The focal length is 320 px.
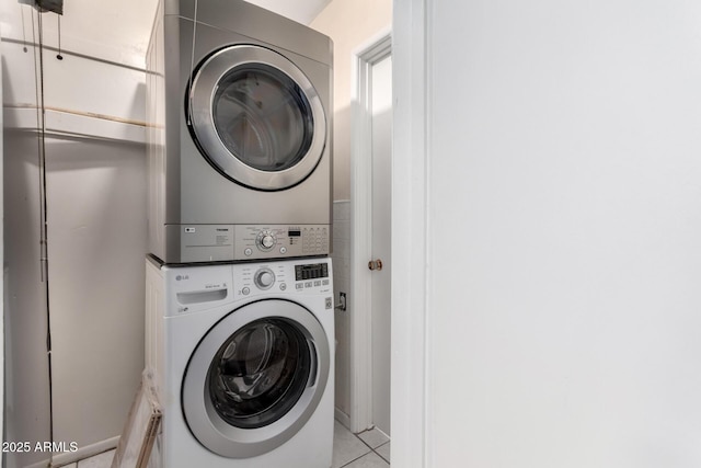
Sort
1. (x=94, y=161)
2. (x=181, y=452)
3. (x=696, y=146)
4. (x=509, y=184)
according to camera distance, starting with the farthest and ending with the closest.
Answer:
(x=94, y=161)
(x=181, y=452)
(x=509, y=184)
(x=696, y=146)

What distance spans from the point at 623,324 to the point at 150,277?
63.0 inches

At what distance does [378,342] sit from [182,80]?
1.49m

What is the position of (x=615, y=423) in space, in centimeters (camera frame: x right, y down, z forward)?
(26, 19, 32)

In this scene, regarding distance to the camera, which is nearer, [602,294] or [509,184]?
[602,294]

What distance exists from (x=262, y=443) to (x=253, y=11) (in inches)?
64.5

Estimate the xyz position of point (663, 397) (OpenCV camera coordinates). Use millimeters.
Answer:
(277, 144, 283)

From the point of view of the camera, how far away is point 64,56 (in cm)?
144

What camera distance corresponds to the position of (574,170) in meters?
0.35

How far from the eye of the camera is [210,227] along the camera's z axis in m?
1.14

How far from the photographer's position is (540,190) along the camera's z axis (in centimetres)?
38

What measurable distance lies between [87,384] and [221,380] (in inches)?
32.3

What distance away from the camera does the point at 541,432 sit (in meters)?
0.38

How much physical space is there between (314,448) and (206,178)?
1192 mm

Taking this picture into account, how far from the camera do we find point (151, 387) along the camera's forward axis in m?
1.30

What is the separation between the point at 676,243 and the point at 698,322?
0.07m

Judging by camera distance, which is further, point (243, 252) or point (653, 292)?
point (243, 252)

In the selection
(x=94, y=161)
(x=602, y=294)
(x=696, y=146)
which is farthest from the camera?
(x=94, y=161)

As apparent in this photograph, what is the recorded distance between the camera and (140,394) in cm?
139

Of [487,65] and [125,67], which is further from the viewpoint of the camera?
[125,67]

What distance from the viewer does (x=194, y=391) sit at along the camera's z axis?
1.08 metres

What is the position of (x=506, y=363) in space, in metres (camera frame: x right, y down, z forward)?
(0.20, 0.17, 0.41)

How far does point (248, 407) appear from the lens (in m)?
1.30
